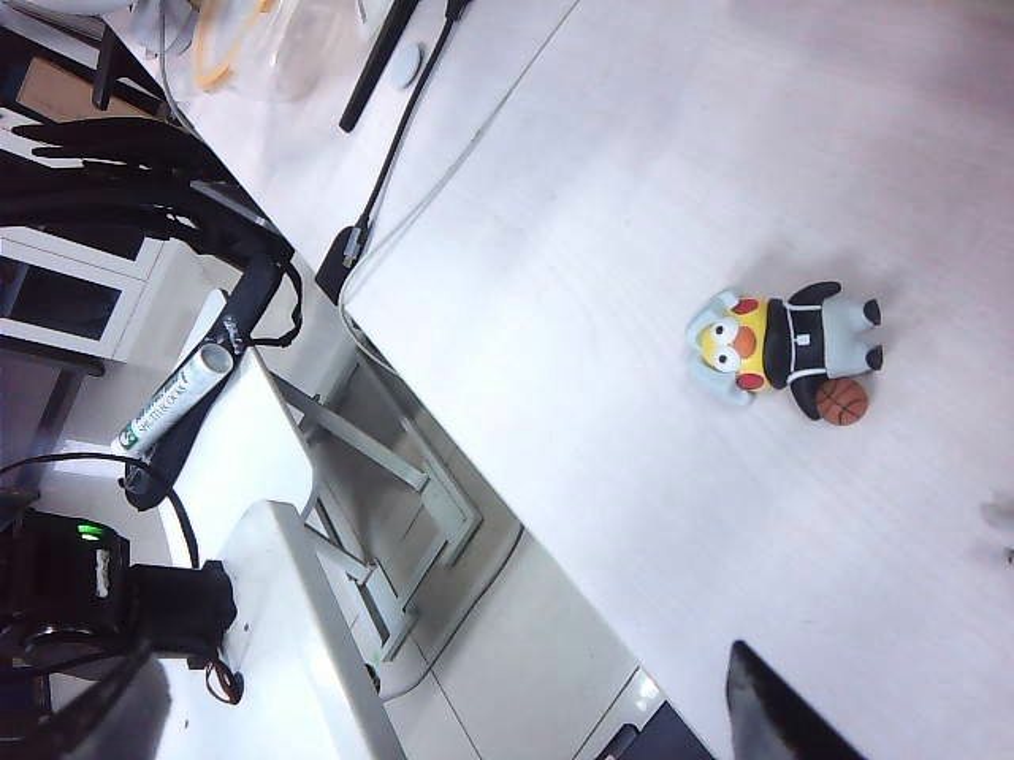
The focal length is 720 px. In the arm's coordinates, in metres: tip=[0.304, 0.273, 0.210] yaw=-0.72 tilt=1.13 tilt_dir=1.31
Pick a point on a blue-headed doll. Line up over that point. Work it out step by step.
Blue-headed doll: pixel (780, 342)
Going straight down, the gripper lands at: (903, 680)
Gap right in the image ≈ -0.010 m
Gap up in the image ≈ 0.101 m
Image right, in the arm's axes = (cos(yaw), sin(yaw)) = (cos(-0.72), sin(-0.72)) = (0.752, -0.659)
Image up, in the arm's axes = (-sin(yaw), cos(yaw)) = (0.659, 0.752)
Move = gap right × image right + gap up × image up = -0.010 × (0.752, -0.659) + 0.101 × (0.659, 0.752) = (0.059, 0.083) m
Target = tip + move = (0.304, 0.273) + (0.059, 0.083) = (0.363, 0.356) m
Distance to move = √(0.059² + 0.083²) = 0.102 m
Lined up before the move (within 0.02 m)? 0.102 ≥ 0.02, so no
